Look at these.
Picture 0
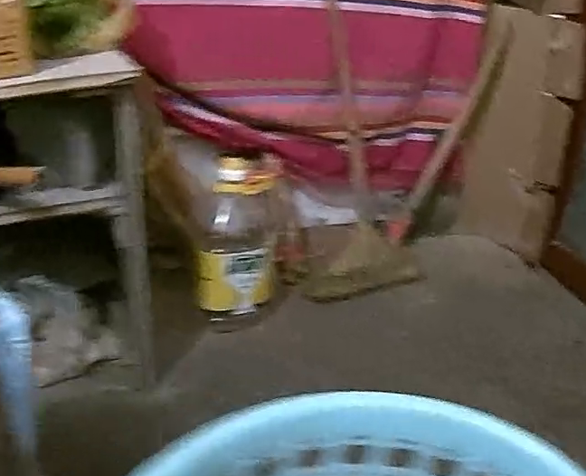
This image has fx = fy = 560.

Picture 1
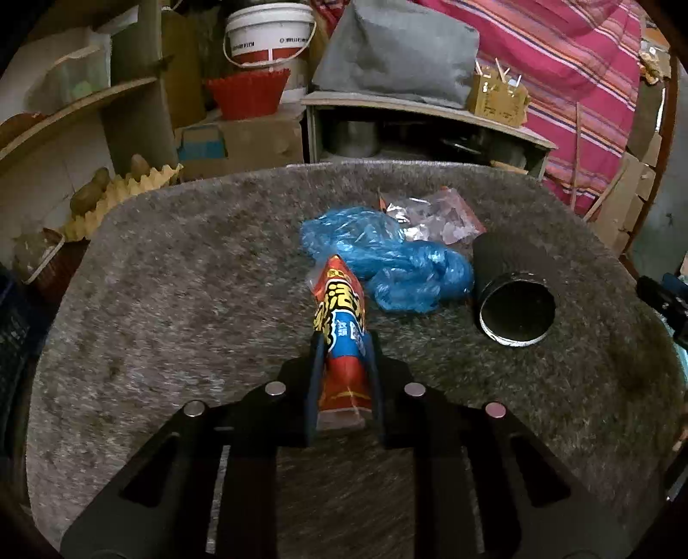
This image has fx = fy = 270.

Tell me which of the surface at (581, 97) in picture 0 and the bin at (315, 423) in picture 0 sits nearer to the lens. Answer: the bin at (315, 423) in picture 0
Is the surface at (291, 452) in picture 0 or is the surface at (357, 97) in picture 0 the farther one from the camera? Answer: the surface at (357, 97) in picture 0
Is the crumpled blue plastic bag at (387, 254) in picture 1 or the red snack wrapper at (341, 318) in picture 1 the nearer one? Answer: the red snack wrapper
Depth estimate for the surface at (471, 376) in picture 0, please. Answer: 1092 millimeters
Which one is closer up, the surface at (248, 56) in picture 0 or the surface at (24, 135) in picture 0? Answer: the surface at (24, 135) in picture 0
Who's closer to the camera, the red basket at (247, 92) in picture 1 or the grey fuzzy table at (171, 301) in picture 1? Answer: the grey fuzzy table
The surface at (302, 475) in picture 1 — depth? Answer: 106 millimeters
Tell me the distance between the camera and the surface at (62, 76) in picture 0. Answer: 657 millimeters
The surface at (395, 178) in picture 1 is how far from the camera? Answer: 318 millimeters
